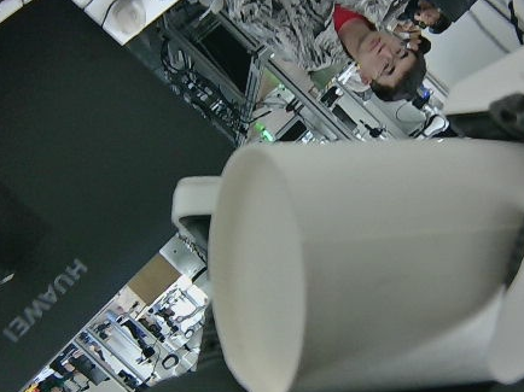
> Is the white cup at (360, 255) more than 30 mm in width? Answer yes or no.
Yes
